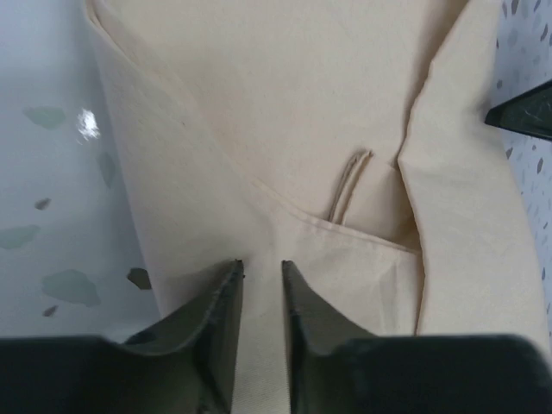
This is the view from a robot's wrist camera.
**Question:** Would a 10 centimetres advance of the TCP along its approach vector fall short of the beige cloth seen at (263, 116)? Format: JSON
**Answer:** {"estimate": false}

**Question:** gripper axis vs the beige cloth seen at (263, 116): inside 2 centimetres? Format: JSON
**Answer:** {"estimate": false}

